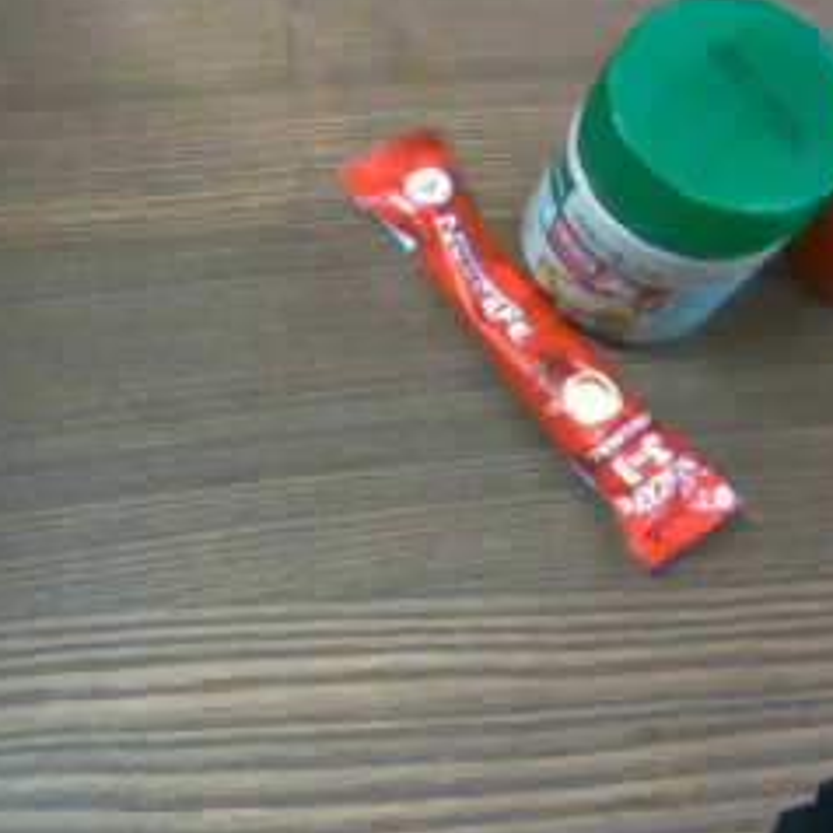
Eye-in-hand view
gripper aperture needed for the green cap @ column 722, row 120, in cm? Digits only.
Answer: 6.2
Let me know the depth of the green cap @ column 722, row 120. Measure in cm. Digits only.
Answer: 28.1
